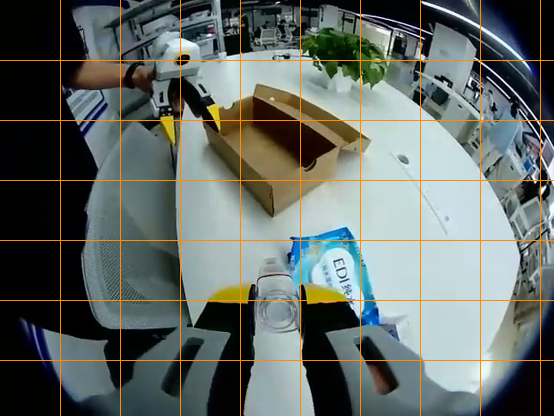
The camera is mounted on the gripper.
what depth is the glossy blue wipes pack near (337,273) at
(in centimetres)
23.9 centimeters
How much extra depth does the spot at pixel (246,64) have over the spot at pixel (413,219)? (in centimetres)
62.8 centimeters
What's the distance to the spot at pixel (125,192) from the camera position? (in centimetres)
26.8 centimeters
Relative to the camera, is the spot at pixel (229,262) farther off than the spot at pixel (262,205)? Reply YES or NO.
NO
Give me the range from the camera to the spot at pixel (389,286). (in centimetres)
25.6 centimeters
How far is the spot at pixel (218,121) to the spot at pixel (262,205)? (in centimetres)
17.0 centimeters
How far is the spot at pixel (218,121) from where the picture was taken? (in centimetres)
25.9 centimeters
